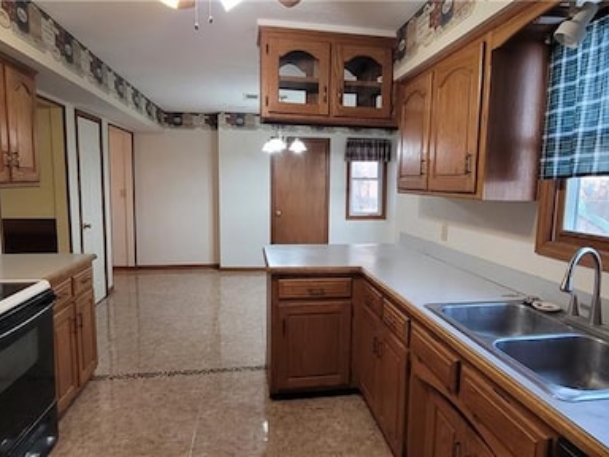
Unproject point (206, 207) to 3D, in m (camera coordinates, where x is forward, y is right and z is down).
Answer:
(6.27, -1.42, -0.32)

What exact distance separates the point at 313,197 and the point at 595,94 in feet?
15.1

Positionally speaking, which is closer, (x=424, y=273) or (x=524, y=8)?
(x=524, y=8)

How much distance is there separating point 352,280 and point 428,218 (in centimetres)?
77

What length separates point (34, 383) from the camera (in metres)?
2.02

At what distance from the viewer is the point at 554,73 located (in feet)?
5.74

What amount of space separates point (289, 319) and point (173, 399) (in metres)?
0.91

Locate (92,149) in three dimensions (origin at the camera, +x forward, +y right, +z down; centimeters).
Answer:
(438, -214, -80)

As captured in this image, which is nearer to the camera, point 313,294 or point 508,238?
point 508,238

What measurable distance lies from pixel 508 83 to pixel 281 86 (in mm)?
1387

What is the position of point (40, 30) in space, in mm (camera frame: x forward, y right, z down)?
(2422, -1474, -1105)

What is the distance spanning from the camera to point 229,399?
2694 millimetres

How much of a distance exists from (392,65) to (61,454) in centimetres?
288

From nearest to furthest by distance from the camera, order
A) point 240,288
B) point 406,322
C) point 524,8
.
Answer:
1. point 524,8
2. point 406,322
3. point 240,288

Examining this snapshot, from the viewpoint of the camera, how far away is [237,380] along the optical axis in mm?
2944

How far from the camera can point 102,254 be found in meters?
4.71

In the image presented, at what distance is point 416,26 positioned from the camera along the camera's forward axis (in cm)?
242

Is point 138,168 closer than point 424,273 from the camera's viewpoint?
No

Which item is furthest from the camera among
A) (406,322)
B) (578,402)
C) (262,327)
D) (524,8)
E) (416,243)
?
(262,327)

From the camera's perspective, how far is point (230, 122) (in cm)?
595

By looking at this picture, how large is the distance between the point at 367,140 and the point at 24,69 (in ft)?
13.7

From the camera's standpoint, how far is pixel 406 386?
1.88 m

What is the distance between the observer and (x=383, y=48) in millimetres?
2704
